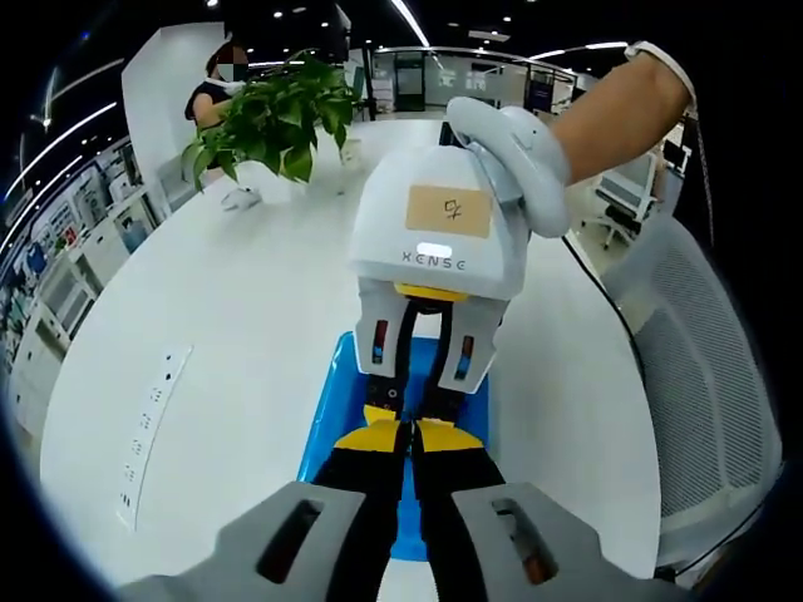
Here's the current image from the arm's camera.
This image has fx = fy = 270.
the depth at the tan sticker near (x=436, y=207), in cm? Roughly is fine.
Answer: It's 8 cm away.
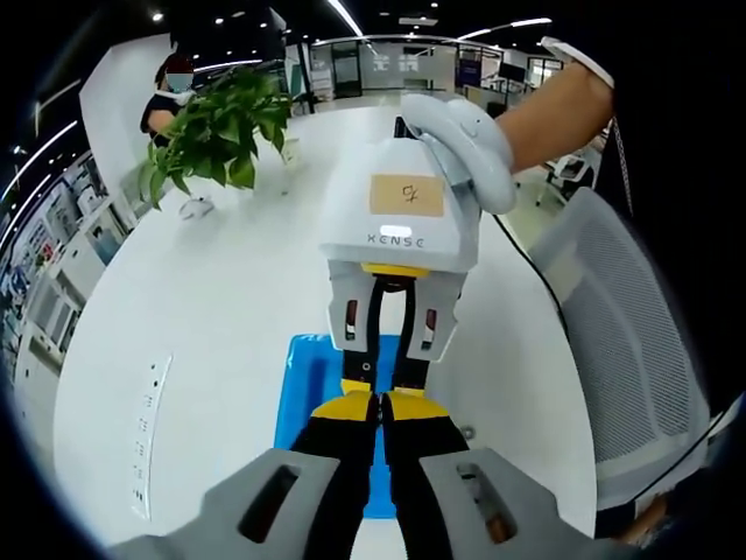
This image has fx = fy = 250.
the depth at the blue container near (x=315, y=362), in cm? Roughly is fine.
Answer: It's 26 cm away.
